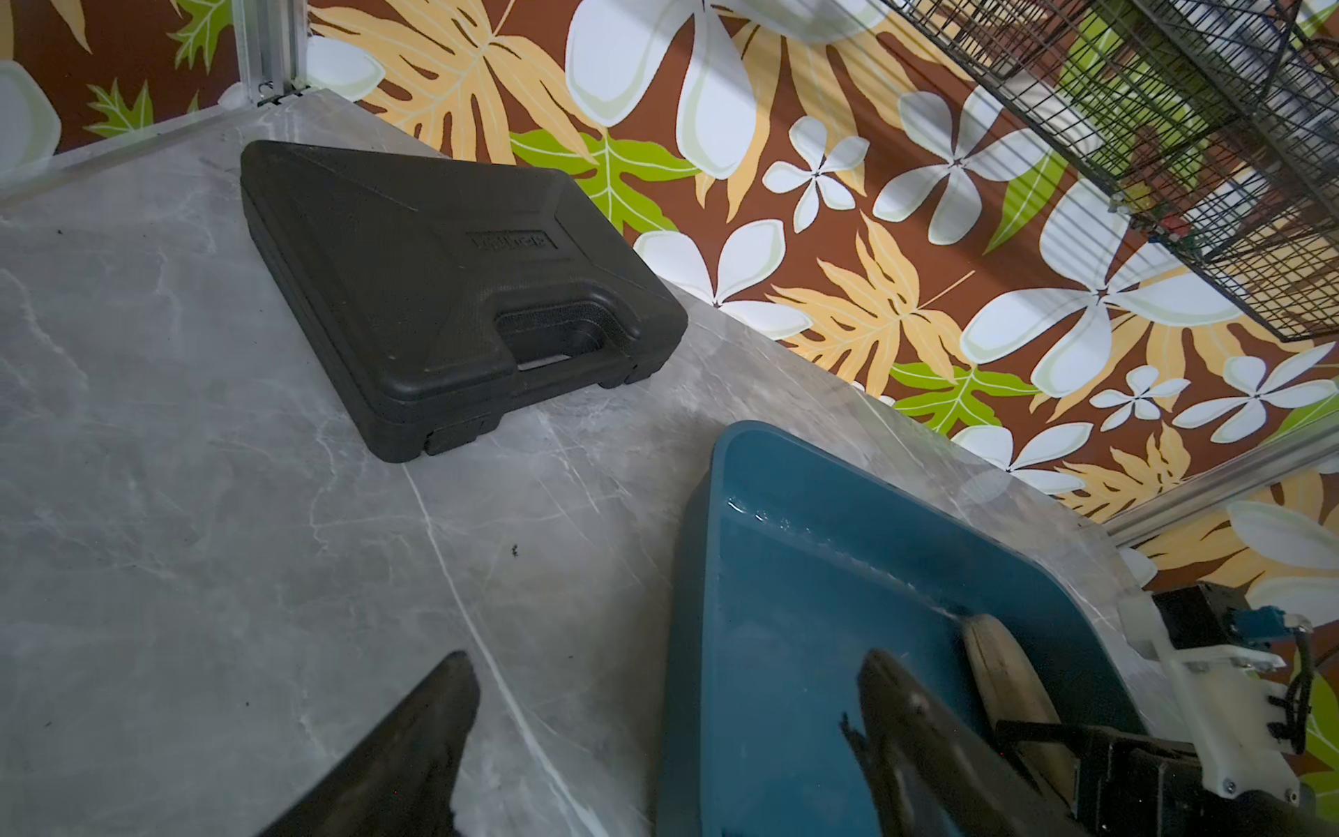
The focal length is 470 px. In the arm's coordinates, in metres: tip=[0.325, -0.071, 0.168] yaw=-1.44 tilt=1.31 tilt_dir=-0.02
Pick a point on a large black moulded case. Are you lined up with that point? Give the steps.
Large black moulded case: pixel (453, 271)
Going straight down, the gripper lands at: (482, 808)
Offset right in the image ~ -0.093 m
Offset up in the image ~ 0.214 m
Image right, in the arm's axes = (cos(yaw), sin(yaw)) = (cos(-1.44), sin(-1.44)) = (0.130, -0.991)
Image up, in the arm's axes = (-sin(yaw), cos(yaw)) = (0.991, 0.130)
Move = offset right * image right + offset up * image up = -0.093 * (0.130, -0.991) + 0.214 * (0.991, 0.130) = (0.200, 0.120) m
Goal = tip + move = (0.325, -0.071) + (0.200, 0.120) = (0.525, 0.049) m
Distance to move = sqrt(0.200**2 + 0.120**2) = 0.233 m
Lined up (within 0.02 m)? 0.233 >= 0.02, so no
